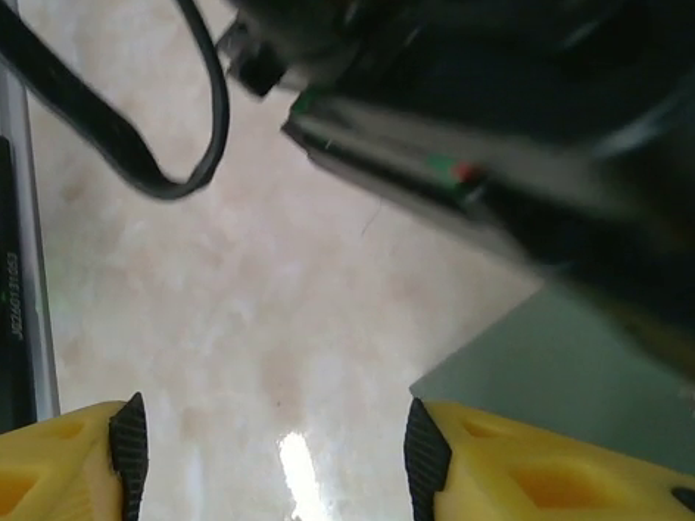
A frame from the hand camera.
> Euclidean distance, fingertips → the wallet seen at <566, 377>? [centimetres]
10.9 centimeters.
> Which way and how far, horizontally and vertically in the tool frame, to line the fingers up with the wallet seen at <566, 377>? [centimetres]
Right 8.3 centimeters / down 4.1 centimeters.
